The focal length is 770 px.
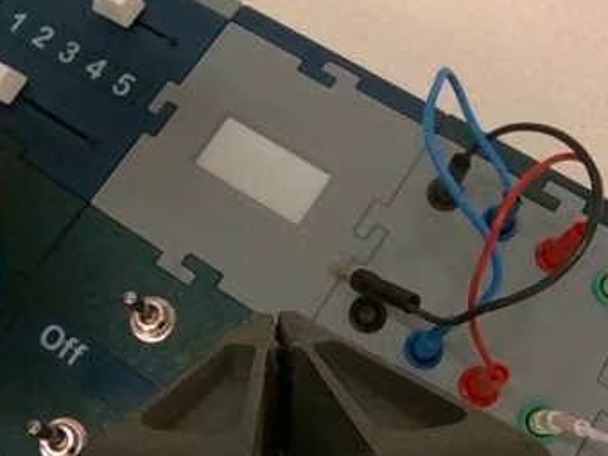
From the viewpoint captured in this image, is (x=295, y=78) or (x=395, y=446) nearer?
(x=395, y=446)

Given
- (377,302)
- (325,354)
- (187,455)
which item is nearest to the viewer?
(187,455)

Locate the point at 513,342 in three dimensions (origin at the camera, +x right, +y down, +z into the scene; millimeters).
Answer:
(74, 41, 282)

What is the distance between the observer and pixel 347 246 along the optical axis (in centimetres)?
29.2

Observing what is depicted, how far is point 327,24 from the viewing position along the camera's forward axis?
1.293 ft

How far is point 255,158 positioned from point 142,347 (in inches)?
3.38

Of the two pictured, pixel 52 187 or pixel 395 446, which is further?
pixel 52 187

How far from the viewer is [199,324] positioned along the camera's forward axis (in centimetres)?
28.2

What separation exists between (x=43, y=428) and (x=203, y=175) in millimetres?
112

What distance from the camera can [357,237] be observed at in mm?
293

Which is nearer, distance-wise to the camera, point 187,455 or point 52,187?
point 187,455

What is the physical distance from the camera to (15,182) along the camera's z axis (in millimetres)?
300

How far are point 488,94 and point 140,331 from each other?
20.9cm

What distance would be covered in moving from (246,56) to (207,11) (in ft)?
0.095

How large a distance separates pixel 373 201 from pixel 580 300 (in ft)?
0.270

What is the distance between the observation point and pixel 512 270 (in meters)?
0.292

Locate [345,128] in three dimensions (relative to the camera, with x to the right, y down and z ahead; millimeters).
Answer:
(16, -40, 308)

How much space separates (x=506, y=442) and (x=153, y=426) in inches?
1.58

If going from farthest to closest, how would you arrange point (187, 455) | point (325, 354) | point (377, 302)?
point (377, 302) → point (325, 354) → point (187, 455)

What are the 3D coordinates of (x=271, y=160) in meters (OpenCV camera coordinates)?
(-0.014, -0.027, 0.304)

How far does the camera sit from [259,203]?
11.75 inches

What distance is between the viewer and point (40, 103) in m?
0.312

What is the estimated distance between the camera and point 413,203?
0.977 ft
